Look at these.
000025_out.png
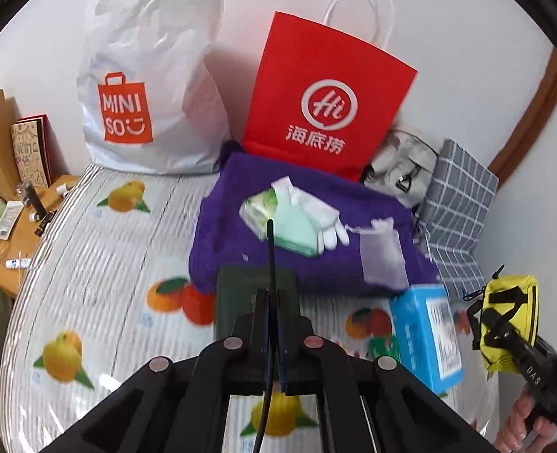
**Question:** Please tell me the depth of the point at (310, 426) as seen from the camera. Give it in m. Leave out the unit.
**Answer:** 0.188

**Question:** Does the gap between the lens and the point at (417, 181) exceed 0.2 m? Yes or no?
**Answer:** yes

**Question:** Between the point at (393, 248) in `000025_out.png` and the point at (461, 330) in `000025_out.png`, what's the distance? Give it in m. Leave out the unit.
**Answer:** 0.237

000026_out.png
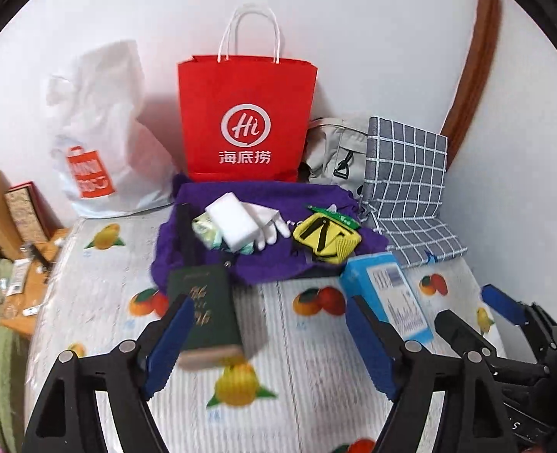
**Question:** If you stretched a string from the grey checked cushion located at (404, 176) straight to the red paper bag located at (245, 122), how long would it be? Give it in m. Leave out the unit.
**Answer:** 0.341

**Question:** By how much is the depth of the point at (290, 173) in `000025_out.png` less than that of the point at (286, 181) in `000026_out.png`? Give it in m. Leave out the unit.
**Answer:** 0.101

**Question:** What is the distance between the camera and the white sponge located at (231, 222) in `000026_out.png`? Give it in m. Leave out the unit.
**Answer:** 0.347

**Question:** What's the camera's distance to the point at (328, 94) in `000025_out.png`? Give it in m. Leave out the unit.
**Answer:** 0.303

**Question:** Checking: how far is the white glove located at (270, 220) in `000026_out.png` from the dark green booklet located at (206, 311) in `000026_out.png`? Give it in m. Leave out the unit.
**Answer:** 0.209

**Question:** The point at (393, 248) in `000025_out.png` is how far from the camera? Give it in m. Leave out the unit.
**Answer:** 0.361

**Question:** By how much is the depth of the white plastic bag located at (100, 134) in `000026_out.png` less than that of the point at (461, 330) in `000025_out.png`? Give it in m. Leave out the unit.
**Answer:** 0.070

